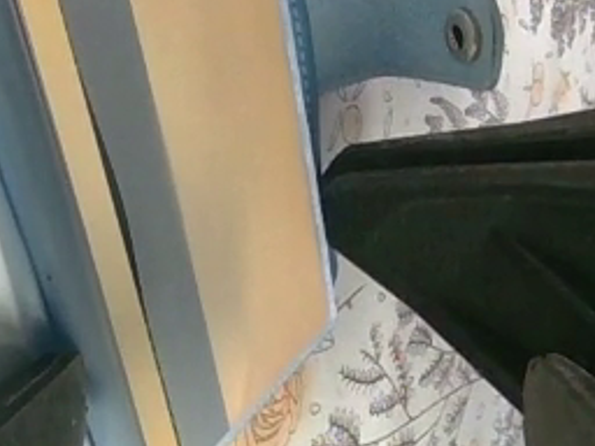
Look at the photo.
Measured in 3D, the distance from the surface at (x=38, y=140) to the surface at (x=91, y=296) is 2.4 cm.
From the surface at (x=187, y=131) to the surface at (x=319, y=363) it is 9.3 cm.
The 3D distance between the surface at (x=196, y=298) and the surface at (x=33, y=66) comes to 4.9 cm.
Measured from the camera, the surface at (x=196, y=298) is 15.7 cm away.
